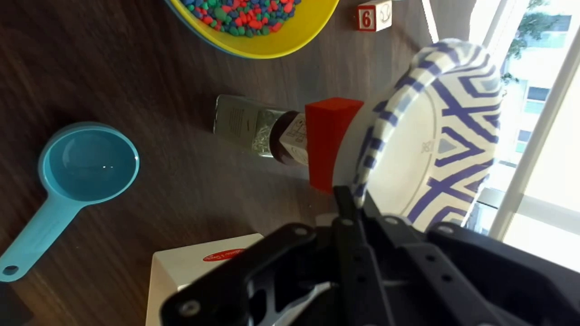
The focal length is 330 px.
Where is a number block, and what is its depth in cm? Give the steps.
Pixel: (373, 19)
Endpoints: (357, 15), (391, 15)
Apparent size = 391 - 357 = 34 px
Real size ≈ 4.0 cm
Distance from the camera = focal length × real size / apparent size = 330 × 4.0 / 34 = 38.8 cm
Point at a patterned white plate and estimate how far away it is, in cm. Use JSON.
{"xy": [415, 156], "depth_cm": 22.2}
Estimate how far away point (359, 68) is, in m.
0.434
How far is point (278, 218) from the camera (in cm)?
43.6
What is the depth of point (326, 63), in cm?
39.5
